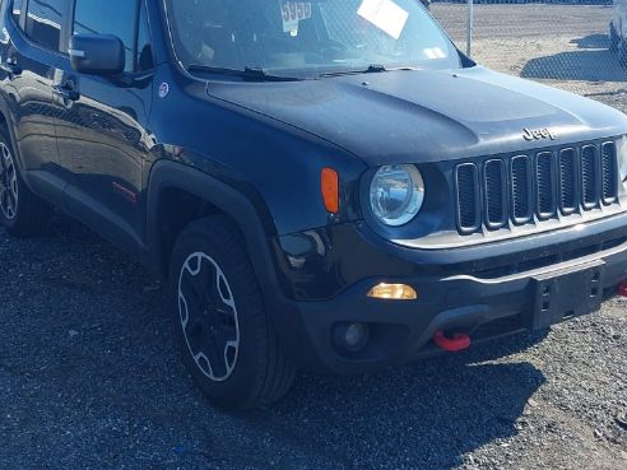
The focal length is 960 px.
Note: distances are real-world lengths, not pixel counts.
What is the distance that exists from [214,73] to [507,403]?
6.65ft

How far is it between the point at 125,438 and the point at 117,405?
32 cm

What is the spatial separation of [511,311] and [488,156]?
2.01 ft

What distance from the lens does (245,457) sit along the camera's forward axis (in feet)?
12.9

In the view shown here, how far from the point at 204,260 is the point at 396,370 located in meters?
1.17

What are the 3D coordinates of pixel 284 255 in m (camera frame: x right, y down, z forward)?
(-0.11, 0.08, 3.68)

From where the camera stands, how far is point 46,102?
5649 mm

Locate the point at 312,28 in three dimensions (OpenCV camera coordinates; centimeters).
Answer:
(0, -105, 489)

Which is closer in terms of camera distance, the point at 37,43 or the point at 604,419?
the point at 604,419

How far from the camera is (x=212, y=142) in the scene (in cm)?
405

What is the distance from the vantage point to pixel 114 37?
14.8 feet

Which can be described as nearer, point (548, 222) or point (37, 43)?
point (548, 222)

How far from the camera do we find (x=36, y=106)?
581cm

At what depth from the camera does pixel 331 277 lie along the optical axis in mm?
3617

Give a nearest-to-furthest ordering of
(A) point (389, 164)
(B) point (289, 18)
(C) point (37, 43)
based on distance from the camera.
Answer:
1. (A) point (389, 164)
2. (B) point (289, 18)
3. (C) point (37, 43)

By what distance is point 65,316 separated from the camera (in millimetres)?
5399

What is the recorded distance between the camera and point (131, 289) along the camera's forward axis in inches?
230

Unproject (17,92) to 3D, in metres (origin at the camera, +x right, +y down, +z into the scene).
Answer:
(-1.90, -0.92, 6.08)

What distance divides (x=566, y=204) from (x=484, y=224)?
49 cm

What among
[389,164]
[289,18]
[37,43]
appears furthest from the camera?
[37,43]

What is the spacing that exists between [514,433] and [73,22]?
10.8 feet

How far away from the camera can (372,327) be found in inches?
148
